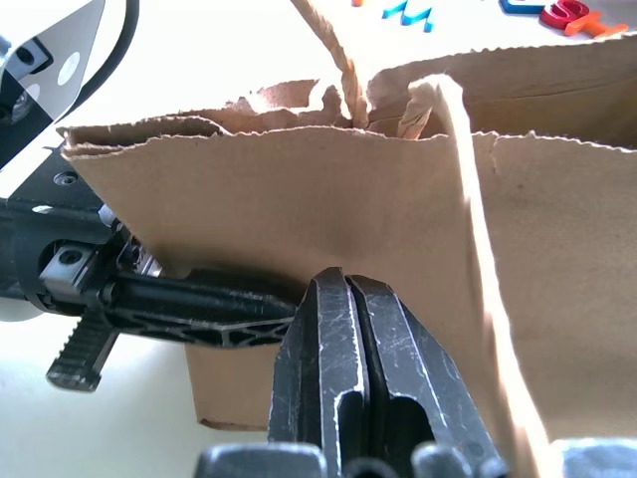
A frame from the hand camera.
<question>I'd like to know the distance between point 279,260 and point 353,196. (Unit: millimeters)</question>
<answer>31mm</answer>
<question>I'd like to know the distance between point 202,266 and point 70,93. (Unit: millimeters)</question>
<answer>72mm</answer>
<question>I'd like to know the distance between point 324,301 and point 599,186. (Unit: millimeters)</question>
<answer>64mm</answer>
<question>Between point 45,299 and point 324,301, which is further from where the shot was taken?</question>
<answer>point 45,299</answer>
